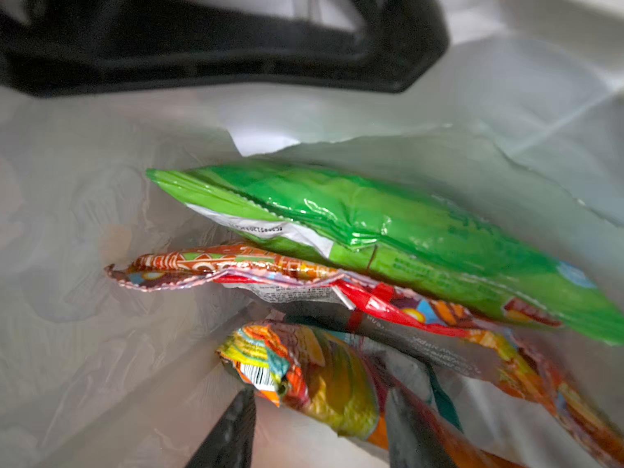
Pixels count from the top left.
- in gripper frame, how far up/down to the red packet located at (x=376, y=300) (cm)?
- 2.2 centimeters up
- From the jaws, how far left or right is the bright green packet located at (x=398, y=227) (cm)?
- 2.8 centimeters to the right
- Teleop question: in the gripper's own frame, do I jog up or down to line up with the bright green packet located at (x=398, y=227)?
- Up
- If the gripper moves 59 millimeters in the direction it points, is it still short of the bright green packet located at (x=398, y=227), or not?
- No
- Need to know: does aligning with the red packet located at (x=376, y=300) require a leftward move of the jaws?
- No
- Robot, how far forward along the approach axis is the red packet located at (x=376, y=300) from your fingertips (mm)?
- Approximately 25 millimeters
